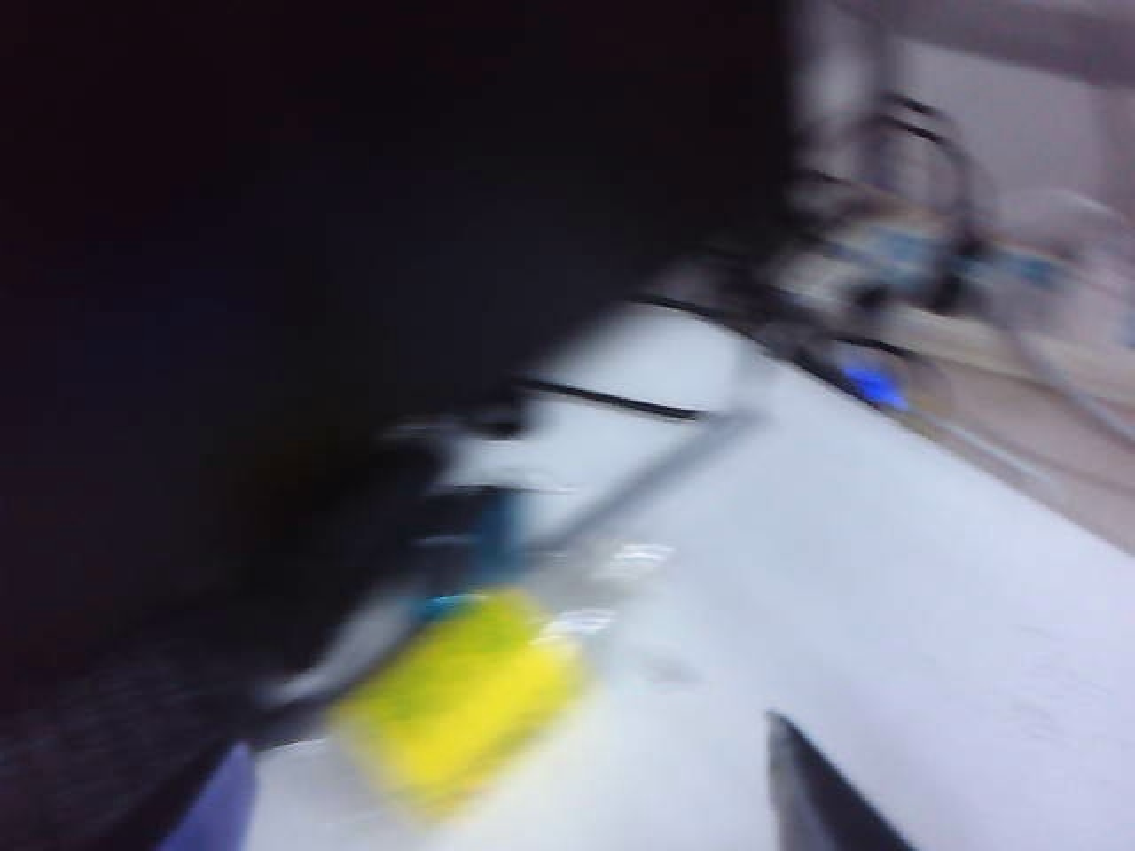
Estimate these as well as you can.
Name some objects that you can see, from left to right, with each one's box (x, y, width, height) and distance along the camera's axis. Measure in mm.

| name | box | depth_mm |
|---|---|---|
| black monitor | [0, 0, 789, 711] | 290 |
| yellow sponge | [332, 590, 253, 227] | 318 |
| white power strip | [782, 220, 353, 184] | 487 |
| black cable | [851, 94, 142, 225] | 531 |

